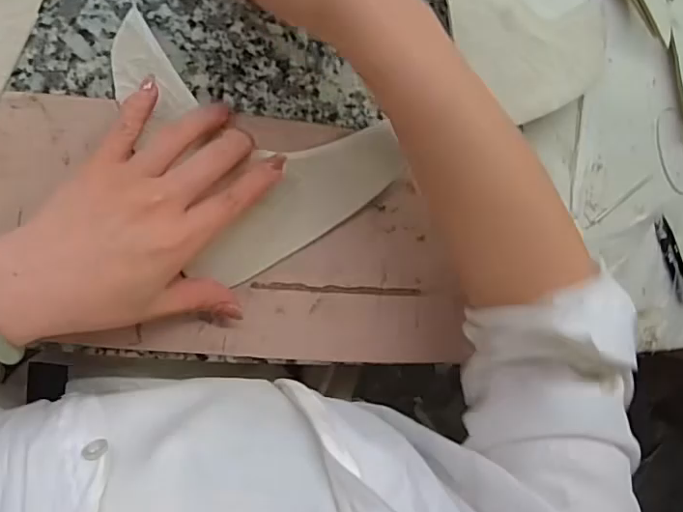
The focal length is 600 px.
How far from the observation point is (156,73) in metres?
0.322

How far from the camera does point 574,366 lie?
279mm

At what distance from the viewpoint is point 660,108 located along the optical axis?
51.4 centimetres

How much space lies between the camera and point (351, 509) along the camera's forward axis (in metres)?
0.235

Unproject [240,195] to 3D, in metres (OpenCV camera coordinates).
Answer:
(-0.054, -0.032, 0.318)

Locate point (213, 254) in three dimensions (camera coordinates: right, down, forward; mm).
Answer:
(-76, -1, 349)

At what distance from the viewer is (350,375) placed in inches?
20.83

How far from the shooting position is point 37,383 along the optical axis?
33.6cm

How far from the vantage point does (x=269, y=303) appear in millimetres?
365

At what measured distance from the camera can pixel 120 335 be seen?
13.23 inches

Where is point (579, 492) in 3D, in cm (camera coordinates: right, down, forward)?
(11.1, 10.3, 23.6)

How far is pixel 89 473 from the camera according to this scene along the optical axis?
0.718ft
